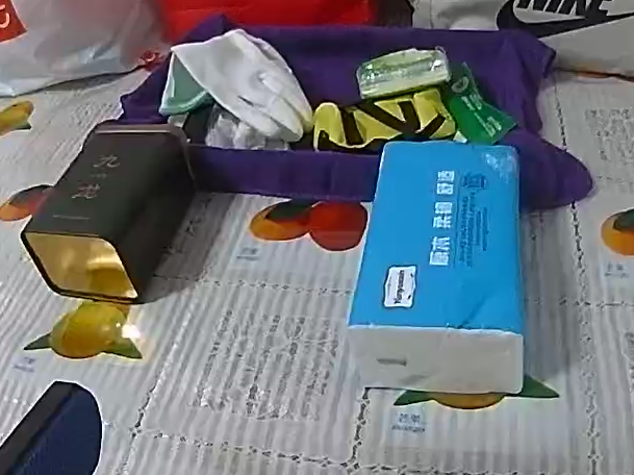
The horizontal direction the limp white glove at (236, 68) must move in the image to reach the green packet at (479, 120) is right.
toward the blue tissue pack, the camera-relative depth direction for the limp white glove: closer
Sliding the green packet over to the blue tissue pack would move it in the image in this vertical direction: down.
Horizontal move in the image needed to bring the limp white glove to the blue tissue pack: right.
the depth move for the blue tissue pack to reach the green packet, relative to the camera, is farther
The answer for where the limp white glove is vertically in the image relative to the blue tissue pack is up.
